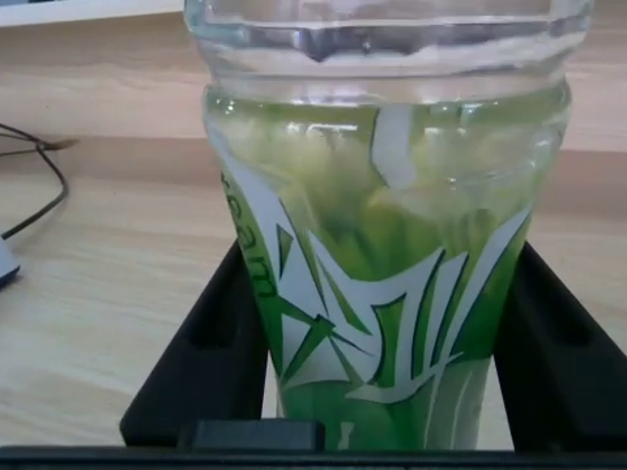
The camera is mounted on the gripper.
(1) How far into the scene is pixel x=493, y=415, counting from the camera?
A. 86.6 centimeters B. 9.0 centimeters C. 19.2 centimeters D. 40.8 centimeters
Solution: C. 19.2 centimeters
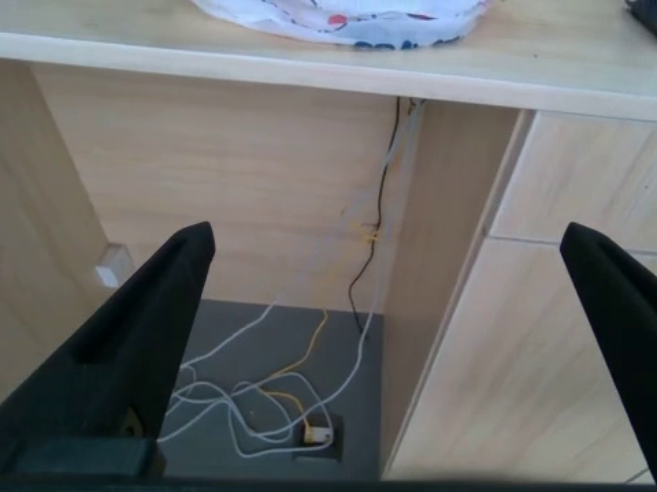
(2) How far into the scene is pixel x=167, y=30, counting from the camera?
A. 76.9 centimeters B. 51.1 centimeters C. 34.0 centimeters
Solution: C. 34.0 centimeters
